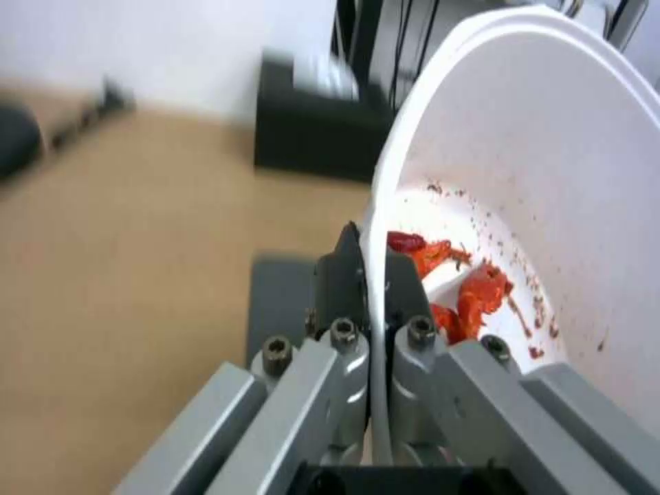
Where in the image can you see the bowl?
(537, 178)

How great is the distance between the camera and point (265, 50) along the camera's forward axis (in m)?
0.537

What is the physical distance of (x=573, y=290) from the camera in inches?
8.85

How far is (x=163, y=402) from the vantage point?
300 mm

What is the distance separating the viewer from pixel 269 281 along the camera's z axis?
415 mm

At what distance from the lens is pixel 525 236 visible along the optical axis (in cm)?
23.6

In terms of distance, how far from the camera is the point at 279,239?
470mm

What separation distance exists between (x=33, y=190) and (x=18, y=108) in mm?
166

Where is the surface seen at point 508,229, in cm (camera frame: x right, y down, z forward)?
(12.8, -1.0, 23.7)

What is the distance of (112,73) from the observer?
0.526m

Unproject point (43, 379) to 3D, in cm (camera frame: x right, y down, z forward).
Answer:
(-25.4, 8.8, 29.4)

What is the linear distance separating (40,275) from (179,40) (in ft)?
1.042

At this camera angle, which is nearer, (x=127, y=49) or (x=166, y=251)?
(x=166, y=251)

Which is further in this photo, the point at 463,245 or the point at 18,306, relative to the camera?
the point at 18,306

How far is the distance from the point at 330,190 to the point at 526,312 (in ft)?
1.254

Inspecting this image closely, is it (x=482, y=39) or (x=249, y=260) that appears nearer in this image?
(x=482, y=39)

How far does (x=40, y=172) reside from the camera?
0.468 metres

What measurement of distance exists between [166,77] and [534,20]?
1.757 ft
